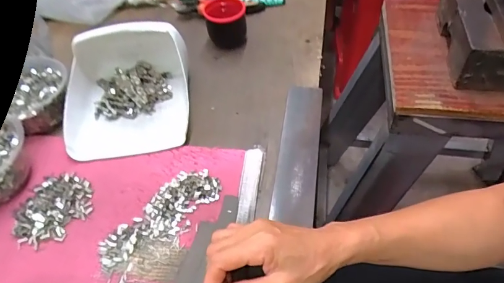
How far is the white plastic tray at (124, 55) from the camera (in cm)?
48.9
